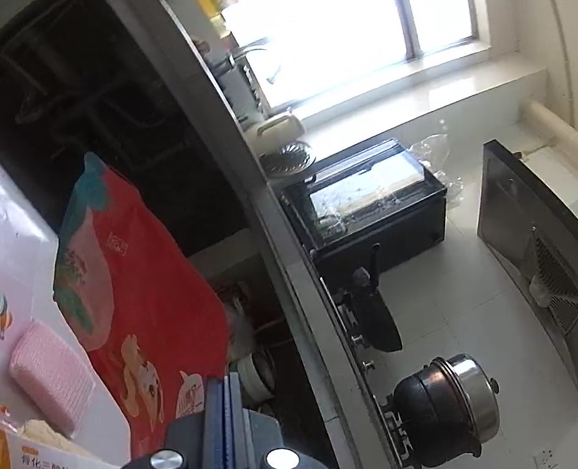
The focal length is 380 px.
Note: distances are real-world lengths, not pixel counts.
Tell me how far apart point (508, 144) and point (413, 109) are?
634mm

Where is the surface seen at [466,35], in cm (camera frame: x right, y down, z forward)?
(113.6, -125.3, 189.3)

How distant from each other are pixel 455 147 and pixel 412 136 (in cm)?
26.6

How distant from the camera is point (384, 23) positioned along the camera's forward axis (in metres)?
1.720

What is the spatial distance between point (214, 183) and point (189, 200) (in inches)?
5.17

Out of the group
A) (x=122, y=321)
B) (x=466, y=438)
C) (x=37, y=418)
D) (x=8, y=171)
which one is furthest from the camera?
(x=8, y=171)

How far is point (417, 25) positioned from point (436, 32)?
0.151 m

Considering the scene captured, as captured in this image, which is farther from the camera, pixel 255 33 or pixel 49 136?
pixel 255 33

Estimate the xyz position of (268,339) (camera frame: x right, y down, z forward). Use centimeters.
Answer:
(-7.6, 41.5, 144.9)

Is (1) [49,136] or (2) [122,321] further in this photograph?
(1) [49,136]

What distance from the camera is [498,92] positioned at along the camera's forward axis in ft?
5.651

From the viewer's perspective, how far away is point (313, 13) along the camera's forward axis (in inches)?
60.68

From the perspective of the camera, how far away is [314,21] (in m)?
1.573

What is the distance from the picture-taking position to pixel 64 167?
49.47 inches

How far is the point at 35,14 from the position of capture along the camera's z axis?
88.0cm

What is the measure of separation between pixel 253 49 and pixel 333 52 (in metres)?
0.447

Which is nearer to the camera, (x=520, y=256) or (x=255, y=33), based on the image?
(x=520, y=256)

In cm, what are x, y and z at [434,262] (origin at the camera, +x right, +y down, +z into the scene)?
(63.8, 10.1, 155.1)

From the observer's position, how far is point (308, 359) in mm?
875

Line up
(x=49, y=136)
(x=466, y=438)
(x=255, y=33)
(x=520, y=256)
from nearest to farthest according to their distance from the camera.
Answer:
(x=466, y=438) → (x=49, y=136) → (x=520, y=256) → (x=255, y=33)

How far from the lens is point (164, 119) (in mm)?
1280

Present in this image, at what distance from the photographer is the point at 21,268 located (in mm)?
358

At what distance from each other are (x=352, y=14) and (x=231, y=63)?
0.723m
